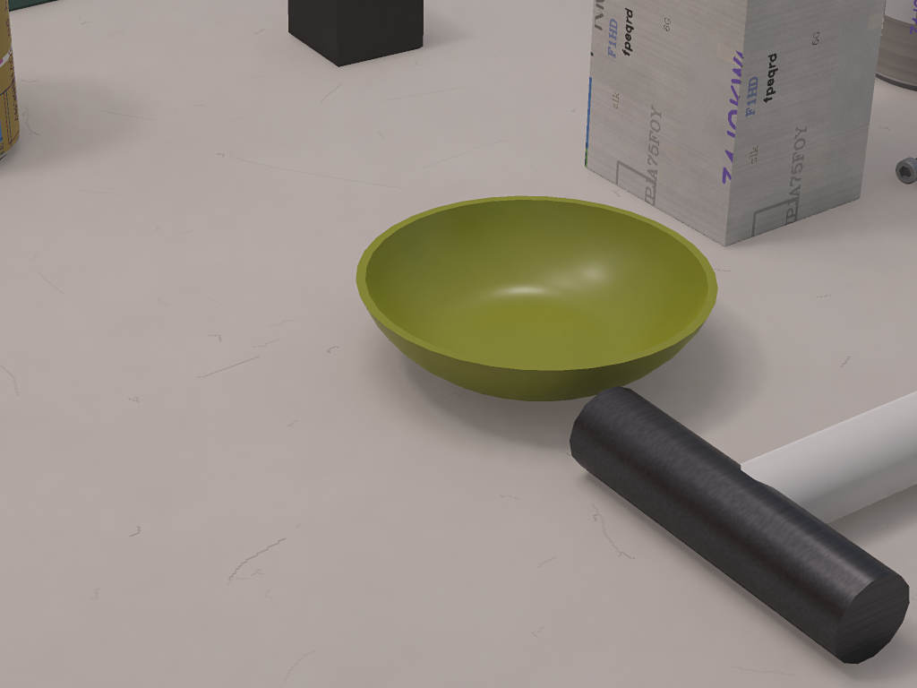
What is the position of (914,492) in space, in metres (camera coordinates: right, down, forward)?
(0.134, 0.043, 0.624)

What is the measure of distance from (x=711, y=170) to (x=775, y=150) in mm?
24

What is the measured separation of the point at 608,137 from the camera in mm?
789

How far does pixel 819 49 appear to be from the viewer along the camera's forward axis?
738 millimetres

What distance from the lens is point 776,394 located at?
0.67 meters

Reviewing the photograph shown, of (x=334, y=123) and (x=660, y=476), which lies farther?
(x=334, y=123)

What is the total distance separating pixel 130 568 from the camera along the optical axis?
1.919 feet

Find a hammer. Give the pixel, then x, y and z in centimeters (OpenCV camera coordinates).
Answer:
[768,509], at (8.3, 4.4, 56.9)

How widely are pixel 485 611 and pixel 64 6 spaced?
1.521ft

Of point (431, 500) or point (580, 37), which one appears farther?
point (580, 37)

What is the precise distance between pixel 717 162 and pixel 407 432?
6.64 inches

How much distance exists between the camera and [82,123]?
833 millimetres

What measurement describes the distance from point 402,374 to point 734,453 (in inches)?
4.31

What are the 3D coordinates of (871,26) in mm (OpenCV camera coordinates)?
(145, -112, 750)

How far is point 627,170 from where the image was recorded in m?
0.79

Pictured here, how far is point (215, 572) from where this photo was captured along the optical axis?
0.58 meters

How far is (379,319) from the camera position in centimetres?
64.8
